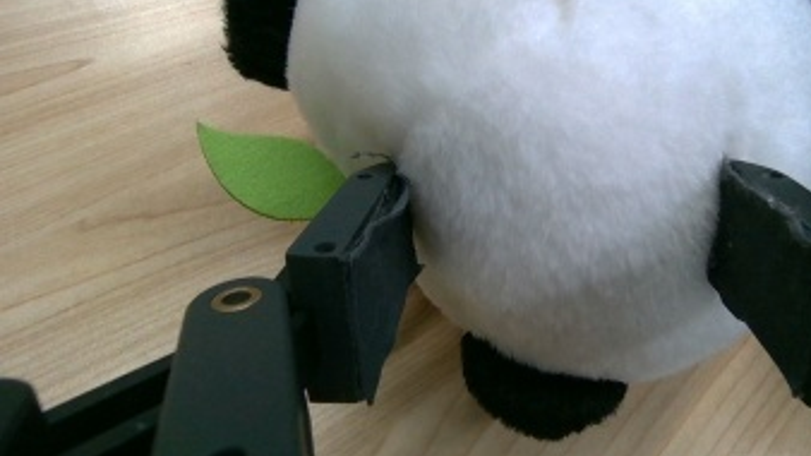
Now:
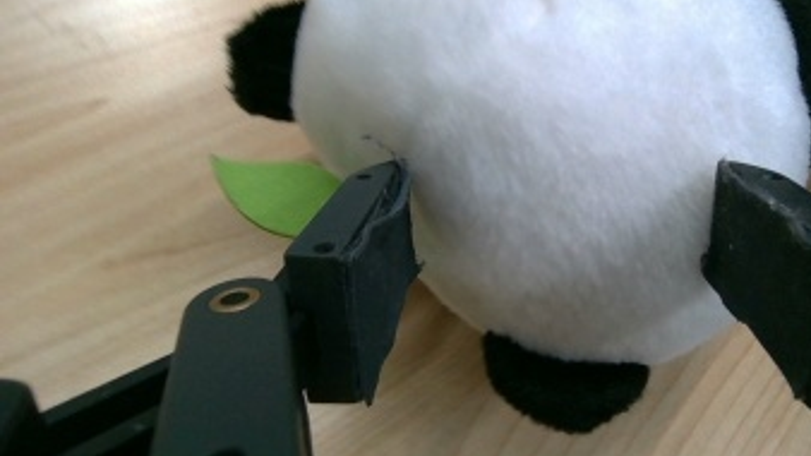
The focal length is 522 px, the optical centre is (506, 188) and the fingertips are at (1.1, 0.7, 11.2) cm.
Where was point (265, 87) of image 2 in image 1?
[260, 52]
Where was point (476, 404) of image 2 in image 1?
[455, 387]
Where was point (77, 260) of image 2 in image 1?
[50, 220]
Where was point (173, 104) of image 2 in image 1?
[160, 66]
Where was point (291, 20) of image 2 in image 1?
out of view
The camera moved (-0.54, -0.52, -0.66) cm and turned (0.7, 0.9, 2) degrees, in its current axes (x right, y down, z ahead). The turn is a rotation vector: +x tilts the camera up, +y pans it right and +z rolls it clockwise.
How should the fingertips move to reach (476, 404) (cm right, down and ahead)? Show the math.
Match in image 1: (455, 387)
Lens distortion: small
Without the rotation = (455, 387) rotated by (-0.7, -0.9, -2) degrees = (454, 396)
Parallax in x = 454 - 476 = -22 px
Pixels from centre = 454 - 506 = -52 px
Depth = (focal length * move right - pixels from centre * move ahead) / parallax = (522 * (-0.54) - (-52) * (-0.66)) / (-22) = (-281.88 - 34.32) / (-22) = -316.2 / (-22) = 14.4 cm
Right of the camera = (x - centre x) * depth / focal length = (476 - 506) * 14.4 / 522 = -0.8 cm
Down from the camera = (y - centre y) * depth / focal length = (404 - 188) * 14.4 / 522 = 6.0 cm
From the fingertips = (right, down, depth) - fingertips = (-0.8, 6.0, 14.4) - (1.1, 0.7, 11.2) = (-1.9, 5.3, 3.2) cm
Between the fingers? no
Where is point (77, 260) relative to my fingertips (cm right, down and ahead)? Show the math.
Match in image 1: (50, 220)
Lens distortion: small
Without the rotation = (50, 220) rotated by (-0.7, -0.9, -2) degrees = (36, 243)
Parallax in x = 36 - 77 = -41 px
Pixels from centre = 36 - 506 = -470 px
Depth = (focal length * move right - pixels from centre * move ahead) / parallax = (522 * (-0.54) - (-470) * (-0.66)) / (-41) = (-281.88 - 310.2) / (-41) = -592.08 / (-41) = 14.4 cm
Right of the camera ≈ -12.0 cm
Down from the camera ≈ 2.0 cm
From the fingertips = (right, down, depth) - fingertips = (-12.0, 2.0, 14.4) - (1.1, 0.7, 11.2) = (-13.1, 1.3, 3.2) cm
Between the fingers? no
